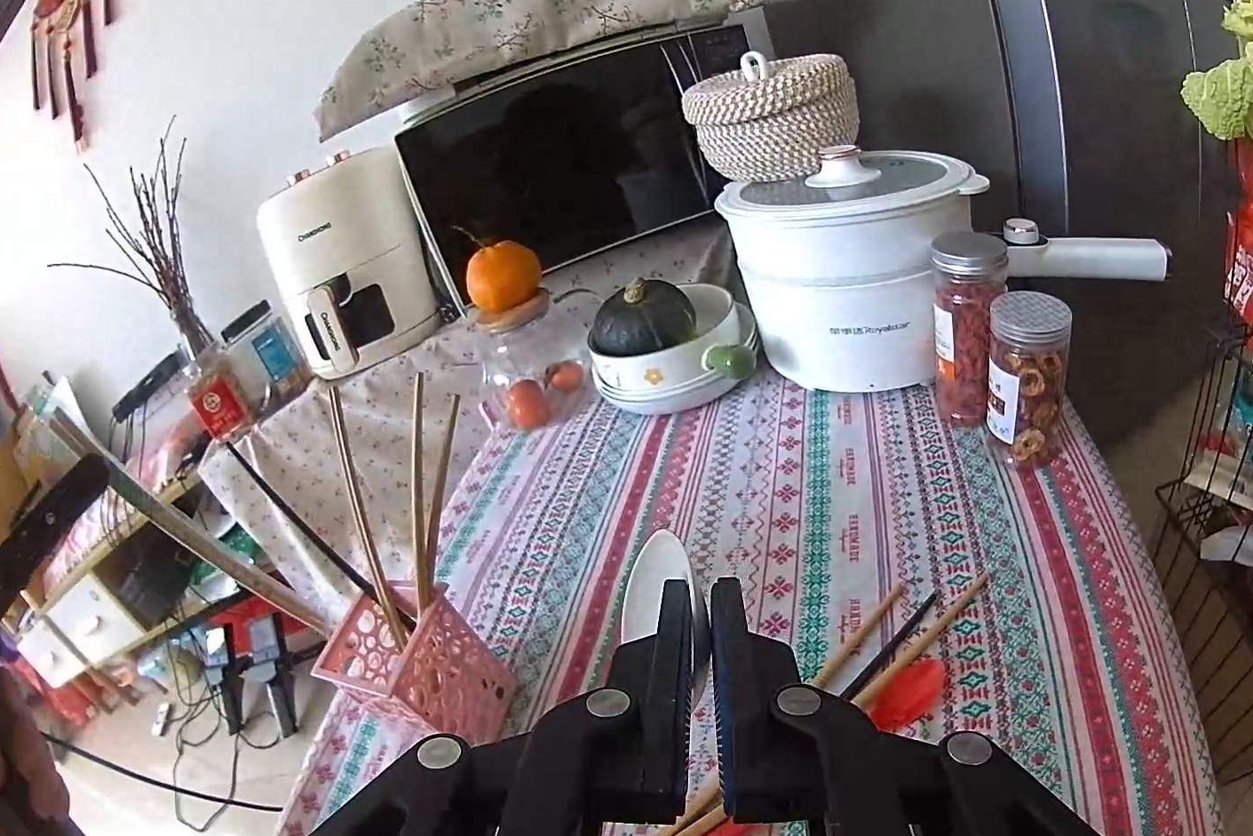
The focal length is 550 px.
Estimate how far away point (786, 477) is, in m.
0.418
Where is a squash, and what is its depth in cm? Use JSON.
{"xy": [666, 338], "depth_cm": 49.1}
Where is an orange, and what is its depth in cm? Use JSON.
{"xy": [504, 274], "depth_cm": 49.8}
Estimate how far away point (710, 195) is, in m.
0.641
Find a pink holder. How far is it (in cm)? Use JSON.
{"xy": [417, 666], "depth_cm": 24.3}
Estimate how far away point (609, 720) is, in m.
0.073
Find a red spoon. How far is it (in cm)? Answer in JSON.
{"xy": [910, 684], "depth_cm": 25.3}
